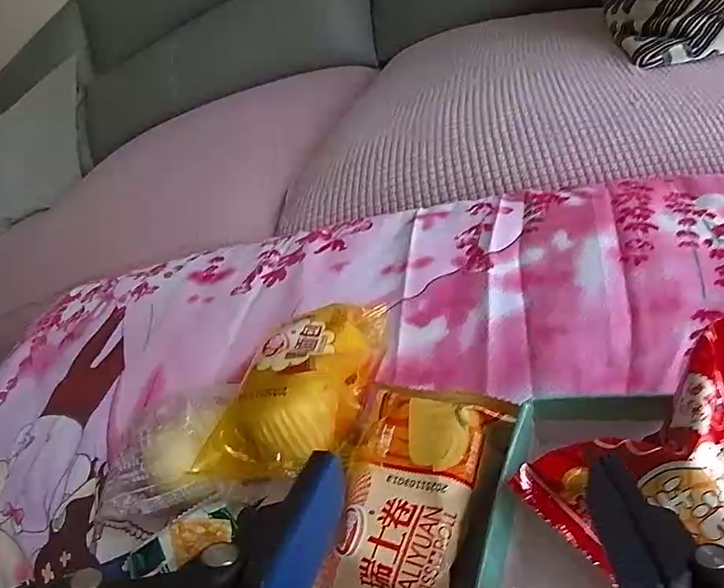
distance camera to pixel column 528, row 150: 0.337m.
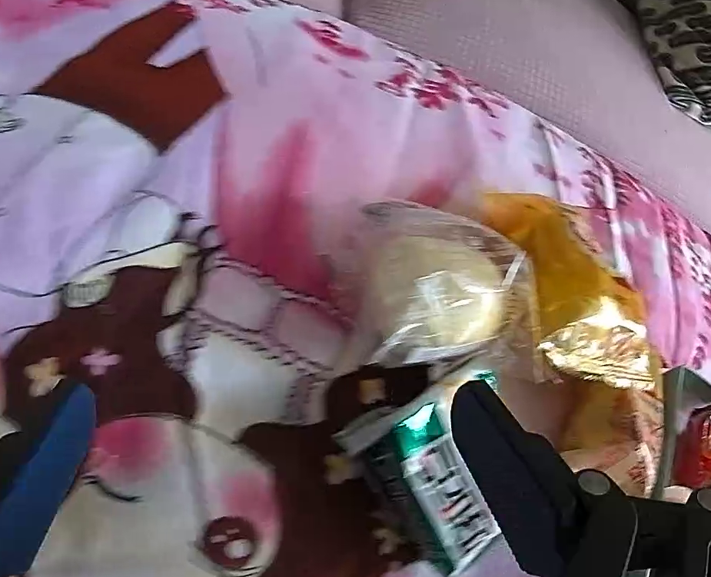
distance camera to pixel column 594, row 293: 0.172m.
